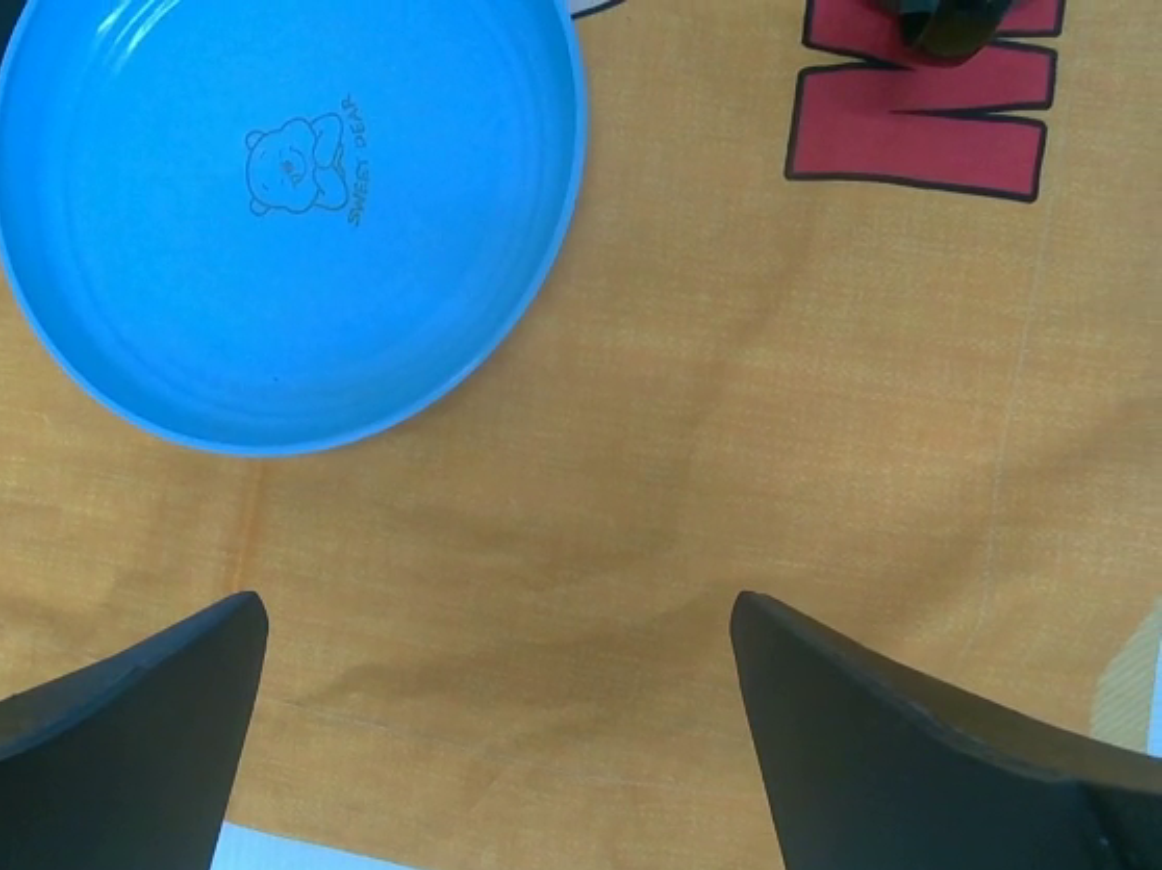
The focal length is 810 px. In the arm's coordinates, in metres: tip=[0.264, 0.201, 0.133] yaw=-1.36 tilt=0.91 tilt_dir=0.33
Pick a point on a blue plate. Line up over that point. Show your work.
Blue plate: pixel (280, 213)
Going straight down, the gripper lands at: (550, 571)
Error right in the image ≈ -0.092 m
Error up in the image ≈ 0.122 m
Image right, in the arm's axes = (cos(yaw), sin(yaw)) = (cos(-1.36), sin(-1.36)) = (0.209, -0.978)
Image up, in the arm's axes = (-sin(yaw), cos(yaw)) = (0.978, 0.209)
Move = error right × image right + error up × image up = -0.092 × (0.209, -0.978) + 0.122 × (0.978, 0.209) = (0.100, 0.115) m
New position = tip + move = (0.264, 0.201) + (0.100, 0.115) = (0.364, 0.316) m
Length of the move = √(0.100² + 0.115²) = 0.152 m
Lined up before moving (within 0.02 m)? 0.152 ≥ 0.02, so no
